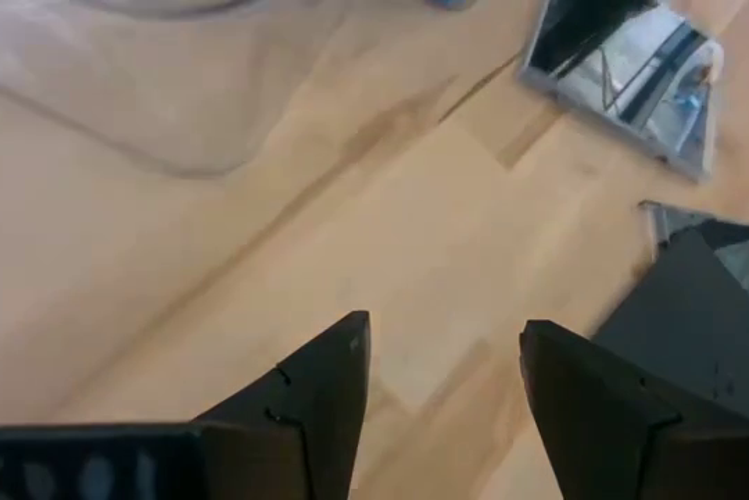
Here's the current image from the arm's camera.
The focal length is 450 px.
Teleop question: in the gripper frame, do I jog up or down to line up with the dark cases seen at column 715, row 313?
You'd move down.

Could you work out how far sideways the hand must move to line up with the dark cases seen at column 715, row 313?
Maybe 177 millimetres right.

